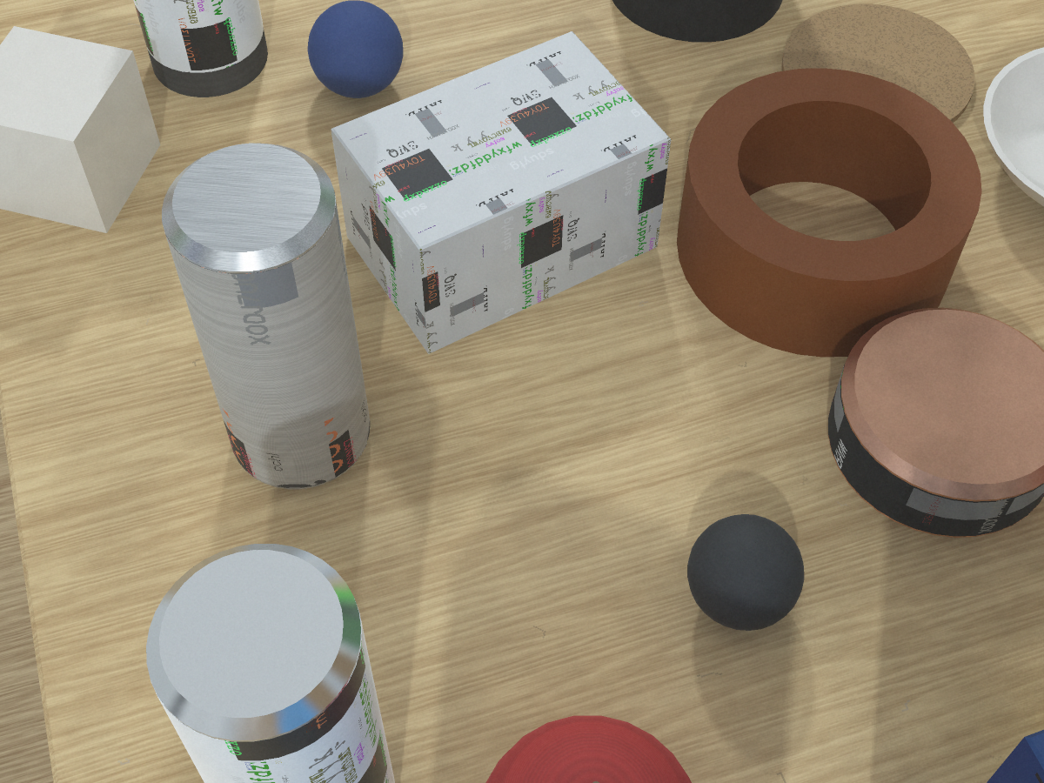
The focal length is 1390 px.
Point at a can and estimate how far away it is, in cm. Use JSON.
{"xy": [942, 422], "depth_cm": 49.6}
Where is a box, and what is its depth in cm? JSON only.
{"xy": [501, 188], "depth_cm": 51.9}
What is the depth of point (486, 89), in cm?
54.9
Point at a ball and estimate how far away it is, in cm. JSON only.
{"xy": [746, 572], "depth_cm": 45.9}
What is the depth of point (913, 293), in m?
0.533
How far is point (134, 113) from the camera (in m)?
0.590
